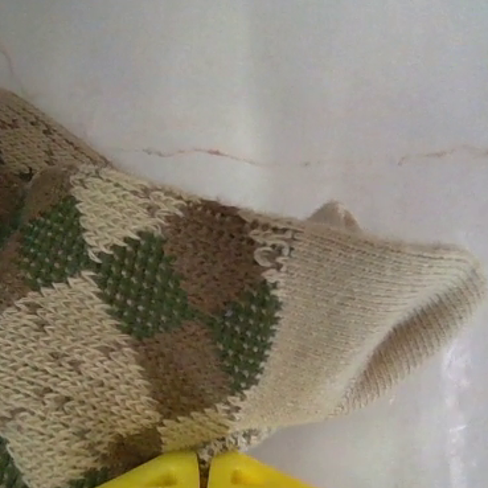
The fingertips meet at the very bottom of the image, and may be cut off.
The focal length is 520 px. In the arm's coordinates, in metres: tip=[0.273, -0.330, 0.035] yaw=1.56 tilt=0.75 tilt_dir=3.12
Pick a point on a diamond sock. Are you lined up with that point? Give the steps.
Diamond sock: at (103, 315)
Spot straight below the gripper: (203, 475)
Gap right in the image ≈ -0.014 m
Gap up in the image ≈ 0.023 m
Image right, in the arm's axes = (cos(yaw), sin(yaw)) = (cos(1.56), sin(1.56)) = (0.011, 1.000)
Image up, in the arm's axes = (-sin(yaw), cos(yaw)) = (-1.000, 0.011)
Move = gap right × image right + gap up × image up = -0.014 × (0.011, 1.000) + 0.023 × (-1.000, 0.011) = (-0.023, -0.014) m
Target = tip + move = (0.273, -0.330) + (-0.023, -0.014) = (0.250, -0.344) m
Length of the move = √((-0.023)² + (-0.014)²) = 0.027 m
Lined up (within 0.02 m)? 0.027 ≥ 0.02, so no
